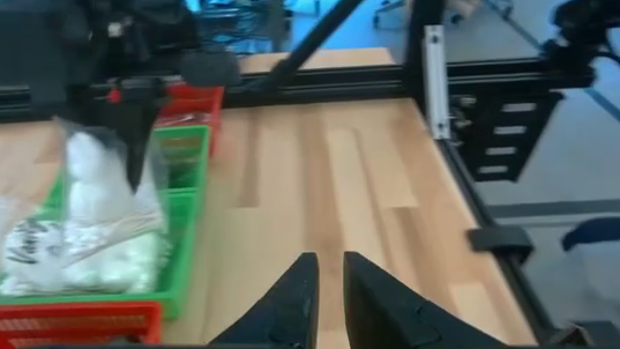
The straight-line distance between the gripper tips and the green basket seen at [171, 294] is 8.2 in.
